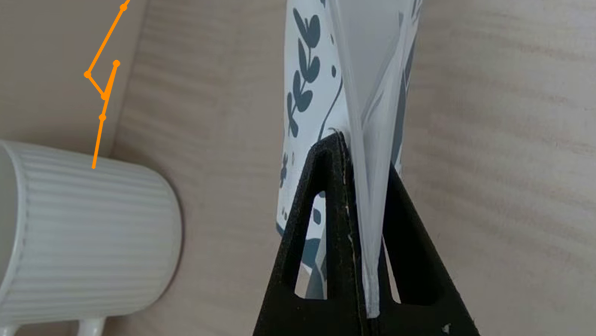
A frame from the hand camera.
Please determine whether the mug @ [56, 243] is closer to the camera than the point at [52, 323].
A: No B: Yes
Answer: B
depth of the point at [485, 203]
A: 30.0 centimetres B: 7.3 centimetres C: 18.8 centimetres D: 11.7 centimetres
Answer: C
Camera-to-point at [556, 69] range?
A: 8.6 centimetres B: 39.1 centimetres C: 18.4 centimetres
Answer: C
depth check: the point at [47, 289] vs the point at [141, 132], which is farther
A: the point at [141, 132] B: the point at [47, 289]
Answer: A
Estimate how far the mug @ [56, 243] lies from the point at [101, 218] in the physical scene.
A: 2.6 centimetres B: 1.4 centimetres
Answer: A
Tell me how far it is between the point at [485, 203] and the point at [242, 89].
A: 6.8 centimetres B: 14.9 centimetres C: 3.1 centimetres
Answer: B
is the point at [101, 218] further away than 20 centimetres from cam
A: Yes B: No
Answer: A
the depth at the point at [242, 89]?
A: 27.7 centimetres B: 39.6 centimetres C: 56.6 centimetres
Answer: A
